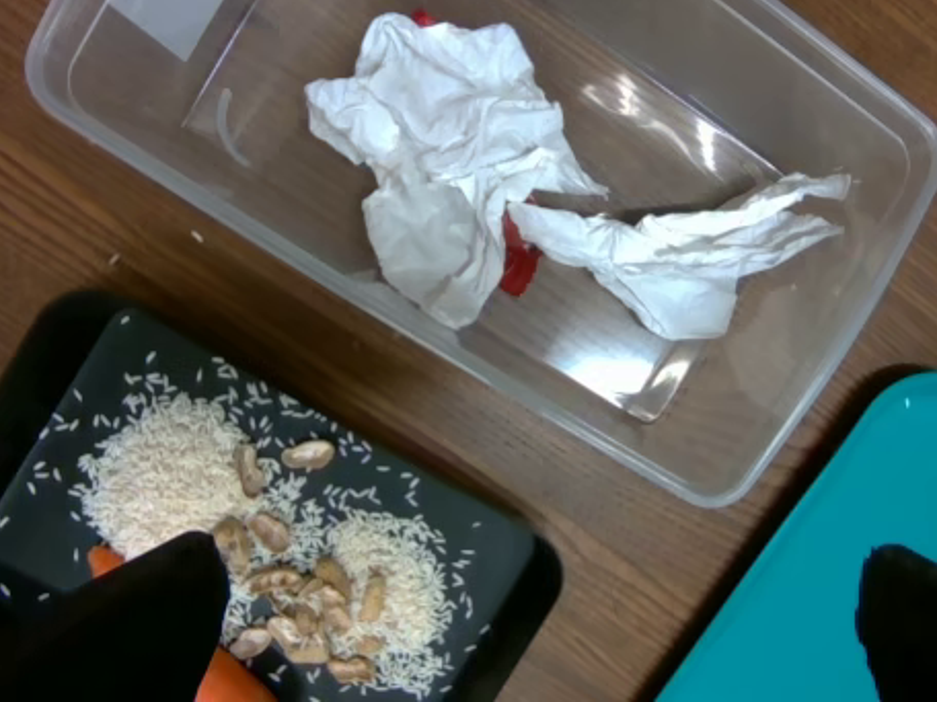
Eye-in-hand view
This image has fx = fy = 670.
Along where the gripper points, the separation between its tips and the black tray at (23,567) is 17.4 centimetres.
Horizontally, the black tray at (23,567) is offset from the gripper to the left.
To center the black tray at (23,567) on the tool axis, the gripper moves 26.2 centimetres to the left and 17.8 centimetres down.
